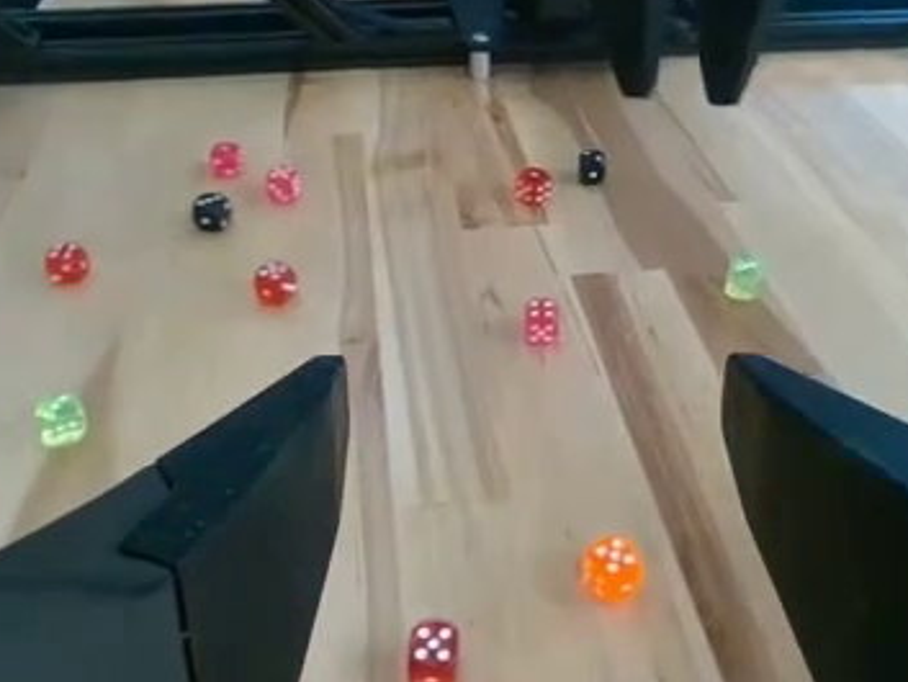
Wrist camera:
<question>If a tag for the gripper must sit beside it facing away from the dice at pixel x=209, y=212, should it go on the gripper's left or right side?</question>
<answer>right</answer>
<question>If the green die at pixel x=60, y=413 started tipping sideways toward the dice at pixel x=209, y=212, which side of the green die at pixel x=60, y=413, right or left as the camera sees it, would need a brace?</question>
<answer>right</answer>
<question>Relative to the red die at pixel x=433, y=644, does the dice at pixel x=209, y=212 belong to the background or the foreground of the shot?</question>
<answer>the background</answer>
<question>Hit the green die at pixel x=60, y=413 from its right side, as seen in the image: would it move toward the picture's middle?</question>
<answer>no</answer>
